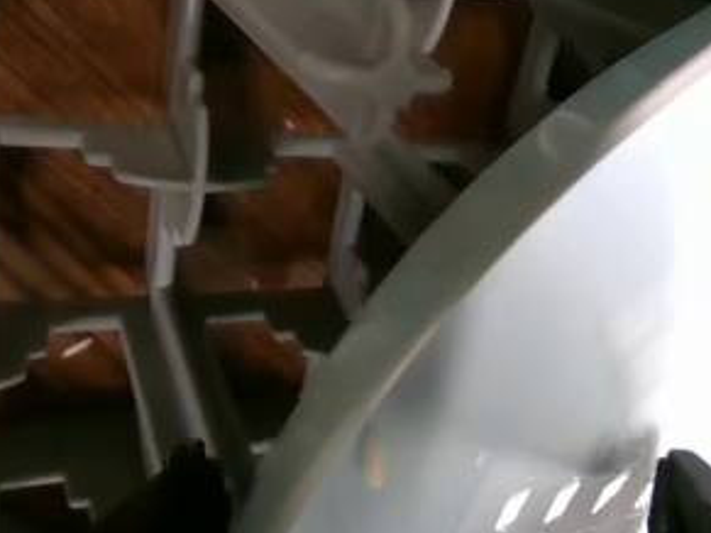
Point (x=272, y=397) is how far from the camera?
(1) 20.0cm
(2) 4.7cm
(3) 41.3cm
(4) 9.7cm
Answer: (1) 20.0cm
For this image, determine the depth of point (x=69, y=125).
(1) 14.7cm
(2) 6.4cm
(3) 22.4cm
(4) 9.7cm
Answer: (1) 14.7cm
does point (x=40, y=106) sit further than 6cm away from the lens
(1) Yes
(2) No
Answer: (1) Yes
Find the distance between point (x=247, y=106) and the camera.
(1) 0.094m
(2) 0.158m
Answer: (2) 0.158m
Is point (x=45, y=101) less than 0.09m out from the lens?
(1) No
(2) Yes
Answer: (1) No
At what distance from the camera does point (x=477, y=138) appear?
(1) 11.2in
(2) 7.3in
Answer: (2) 7.3in
